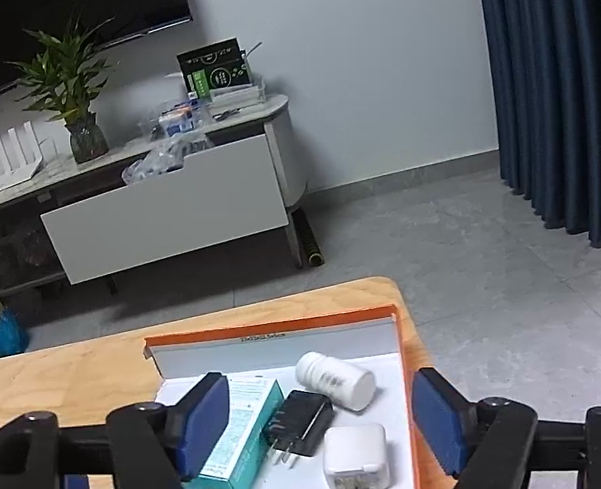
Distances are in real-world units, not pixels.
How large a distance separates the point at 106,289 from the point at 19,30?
899mm

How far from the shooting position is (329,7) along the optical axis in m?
1.440

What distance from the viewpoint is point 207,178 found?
3.828 feet

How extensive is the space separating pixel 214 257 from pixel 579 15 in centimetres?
126.0

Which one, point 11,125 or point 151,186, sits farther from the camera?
point 11,125

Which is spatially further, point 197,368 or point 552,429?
point 197,368

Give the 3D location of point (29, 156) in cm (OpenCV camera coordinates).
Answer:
(-89.4, -29.3, 146.7)

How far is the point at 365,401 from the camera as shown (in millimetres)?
355

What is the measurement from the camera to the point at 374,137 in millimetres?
1648

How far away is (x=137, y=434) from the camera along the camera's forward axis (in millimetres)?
83

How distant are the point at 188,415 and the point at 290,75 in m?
1.542

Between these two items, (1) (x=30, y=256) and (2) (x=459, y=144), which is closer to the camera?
(1) (x=30, y=256)

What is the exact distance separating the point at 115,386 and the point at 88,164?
3.214 feet

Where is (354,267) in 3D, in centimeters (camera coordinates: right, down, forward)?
(14.5, 6.2, 135.5)

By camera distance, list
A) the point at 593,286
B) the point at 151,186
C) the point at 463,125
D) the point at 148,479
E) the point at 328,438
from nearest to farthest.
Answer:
the point at 148,479, the point at 328,438, the point at 593,286, the point at 151,186, the point at 463,125

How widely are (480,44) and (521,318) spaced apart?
3.220ft

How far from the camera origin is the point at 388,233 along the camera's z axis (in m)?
1.487

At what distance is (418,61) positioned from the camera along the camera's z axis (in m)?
1.533

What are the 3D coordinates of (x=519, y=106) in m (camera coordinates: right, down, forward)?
(0.636, -0.408, 1.335)

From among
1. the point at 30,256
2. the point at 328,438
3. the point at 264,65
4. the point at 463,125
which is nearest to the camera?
the point at 328,438

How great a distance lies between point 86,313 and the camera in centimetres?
146.0

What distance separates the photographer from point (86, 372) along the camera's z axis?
497mm

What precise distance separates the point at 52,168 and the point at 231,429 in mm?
1326
